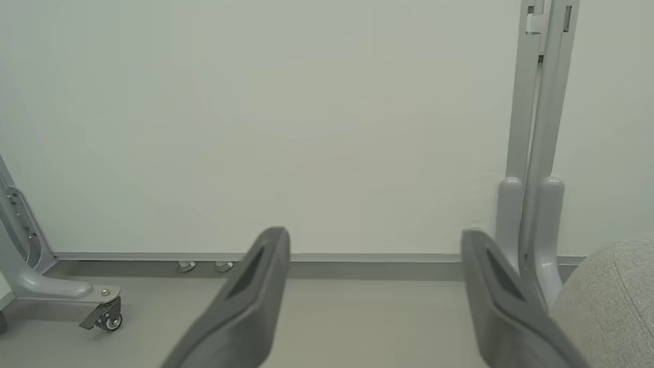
In terms of distance to the camera, between the spot at (x=84, y=58) and the spot at (x=627, y=23) the larger belongs to the spot at (x=84, y=58).
The spot at (x=545, y=215) is at a depth of 70.7 centimeters.
The distance between the camera and the spot at (x=454, y=19) comes out to 62.7 centimeters.
Of the spot at (x=501, y=138) and the spot at (x=633, y=335), the lower depth value goes to the spot at (x=633, y=335).
The distance of the spot at (x=501, y=138) from the spot at (x=84, y=58) is about 70.3 centimeters.
The 3D distance between the spot at (x=339, y=68) and the spot at (x=545, y=215) comes to 42.1 centimeters.
Going straight from the spot at (x=633, y=335) to the spot at (x=454, y=19) covers 48.7 centimeters.
The image puts the spot at (x=339, y=68) at a depth of 68.5 centimeters.
